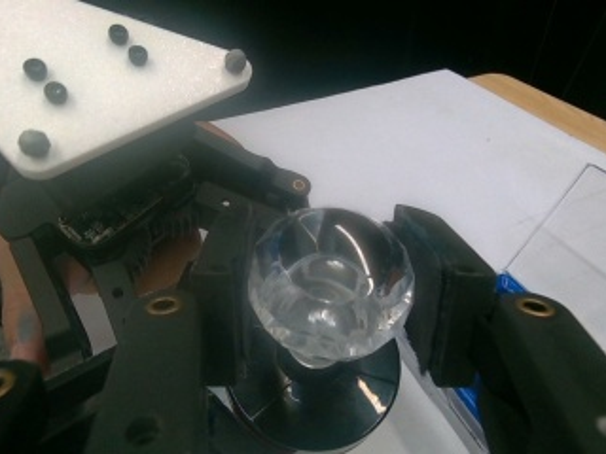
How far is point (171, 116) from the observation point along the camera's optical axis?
94mm

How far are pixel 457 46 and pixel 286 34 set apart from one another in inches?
26.08

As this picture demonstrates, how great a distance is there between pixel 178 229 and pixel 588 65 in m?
1.51

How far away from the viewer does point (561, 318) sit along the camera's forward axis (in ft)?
0.23

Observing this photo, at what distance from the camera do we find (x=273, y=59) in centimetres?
105.1

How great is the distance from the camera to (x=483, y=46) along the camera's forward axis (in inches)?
52.85

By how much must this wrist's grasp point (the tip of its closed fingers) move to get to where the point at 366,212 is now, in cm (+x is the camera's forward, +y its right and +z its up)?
(23.3, 4.7, 2.0)

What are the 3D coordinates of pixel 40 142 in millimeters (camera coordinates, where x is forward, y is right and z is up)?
(80, -53, 17)

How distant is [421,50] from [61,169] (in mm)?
1457

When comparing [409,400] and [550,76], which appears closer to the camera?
[409,400]

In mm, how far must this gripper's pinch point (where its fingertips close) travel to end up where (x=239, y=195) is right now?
58

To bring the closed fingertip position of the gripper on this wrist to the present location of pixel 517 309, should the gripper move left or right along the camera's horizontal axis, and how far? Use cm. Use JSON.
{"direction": "right", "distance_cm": 3.3}

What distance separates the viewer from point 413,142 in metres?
0.43

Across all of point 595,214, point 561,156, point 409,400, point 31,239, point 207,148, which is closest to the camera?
point 31,239

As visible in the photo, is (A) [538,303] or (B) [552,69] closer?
(A) [538,303]

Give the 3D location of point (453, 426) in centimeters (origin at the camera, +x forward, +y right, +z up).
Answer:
(21.8, 7.9, -10.6)

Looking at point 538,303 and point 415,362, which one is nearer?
point 538,303

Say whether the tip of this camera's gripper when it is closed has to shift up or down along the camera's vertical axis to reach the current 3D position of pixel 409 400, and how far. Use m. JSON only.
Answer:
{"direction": "down", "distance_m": 0.088}

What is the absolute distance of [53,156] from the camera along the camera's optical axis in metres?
0.08

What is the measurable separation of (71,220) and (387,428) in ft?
0.61

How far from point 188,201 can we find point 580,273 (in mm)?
284

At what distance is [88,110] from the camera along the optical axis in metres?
0.09

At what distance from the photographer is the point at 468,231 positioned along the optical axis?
32.9 centimetres

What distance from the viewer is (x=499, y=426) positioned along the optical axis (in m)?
0.07

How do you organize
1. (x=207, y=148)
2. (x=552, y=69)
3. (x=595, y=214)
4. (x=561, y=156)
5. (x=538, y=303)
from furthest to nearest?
(x=552, y=69) → (x=561, y=156) → (x=595, y=214) → (x=207, y=148) → (x=538, y=303)

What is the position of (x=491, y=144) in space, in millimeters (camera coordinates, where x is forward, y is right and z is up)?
(425, 192, 84)

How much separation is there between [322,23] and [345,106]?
2.352 ft
